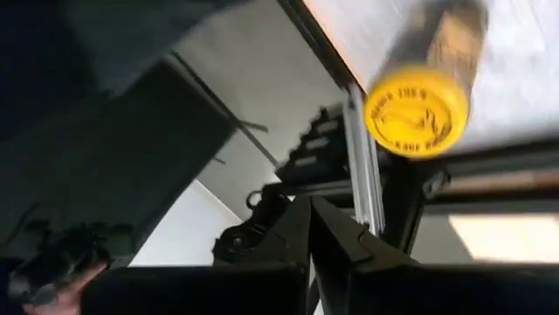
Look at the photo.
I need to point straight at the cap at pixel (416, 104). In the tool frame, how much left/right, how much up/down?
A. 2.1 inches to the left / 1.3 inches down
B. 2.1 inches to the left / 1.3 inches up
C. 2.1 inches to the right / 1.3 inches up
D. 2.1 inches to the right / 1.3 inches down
C
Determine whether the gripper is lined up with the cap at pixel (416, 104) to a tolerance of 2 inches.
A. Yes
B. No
B
